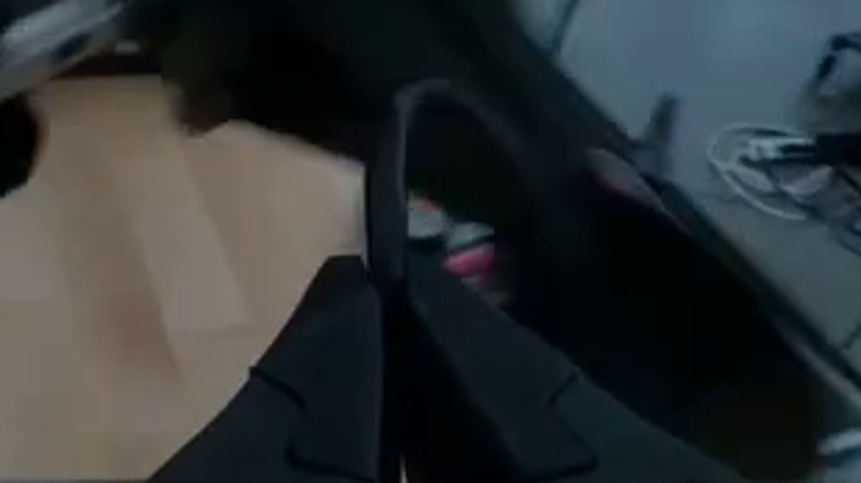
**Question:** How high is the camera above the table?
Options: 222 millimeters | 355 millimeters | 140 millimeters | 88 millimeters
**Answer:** 355 millimeters

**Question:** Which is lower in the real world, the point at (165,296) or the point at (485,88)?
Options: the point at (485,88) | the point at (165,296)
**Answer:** the point at (165,296)

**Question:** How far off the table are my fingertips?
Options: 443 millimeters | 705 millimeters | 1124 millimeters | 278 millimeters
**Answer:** 278 millimeters

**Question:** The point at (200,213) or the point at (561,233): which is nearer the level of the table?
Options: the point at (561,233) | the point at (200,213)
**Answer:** the point at (200,213)

